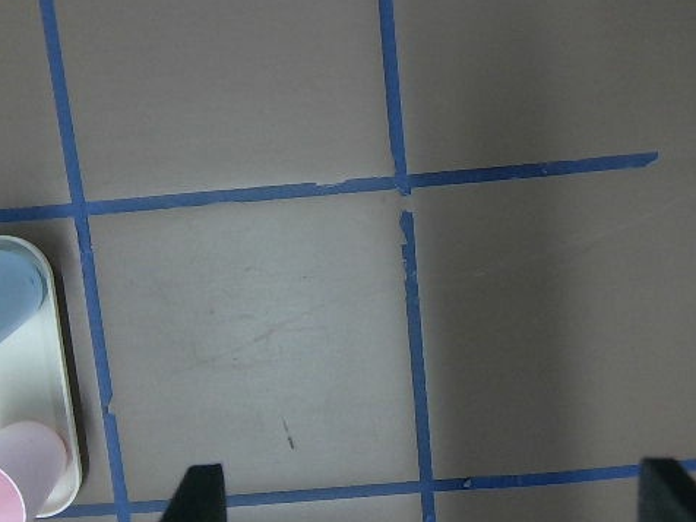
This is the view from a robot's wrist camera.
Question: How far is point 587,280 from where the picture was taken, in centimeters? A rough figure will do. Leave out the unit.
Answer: 50

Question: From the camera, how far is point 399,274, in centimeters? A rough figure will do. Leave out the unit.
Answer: 51

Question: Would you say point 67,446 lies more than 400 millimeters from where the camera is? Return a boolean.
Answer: true

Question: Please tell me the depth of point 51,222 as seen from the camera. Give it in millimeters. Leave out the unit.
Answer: 513

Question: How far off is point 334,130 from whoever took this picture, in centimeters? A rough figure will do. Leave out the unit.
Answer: 49

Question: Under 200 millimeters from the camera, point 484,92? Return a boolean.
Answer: false

